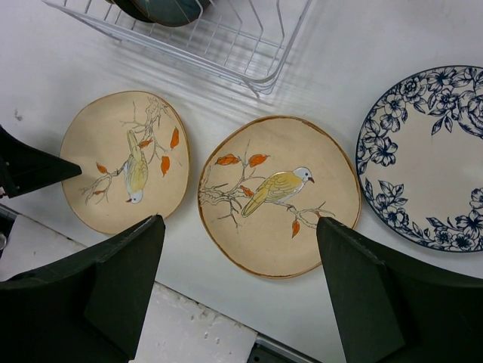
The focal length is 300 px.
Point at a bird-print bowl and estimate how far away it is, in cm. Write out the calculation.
Pixel: (279, 174)
Edges: (222, 252), (333, 140)
Span in the image = sqrt((333 - 222)^2 + (252 - 140)^2) = 158 px
True span: about 19.6 cm
Depth = focal length * true span / span in the image = 300 * 19.6 / 158 = 37.2 cm
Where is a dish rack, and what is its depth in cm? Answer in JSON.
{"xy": [238, 41], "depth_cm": 41.3}
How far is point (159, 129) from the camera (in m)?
0.420
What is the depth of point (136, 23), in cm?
44.0
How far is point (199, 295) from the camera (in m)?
0.406
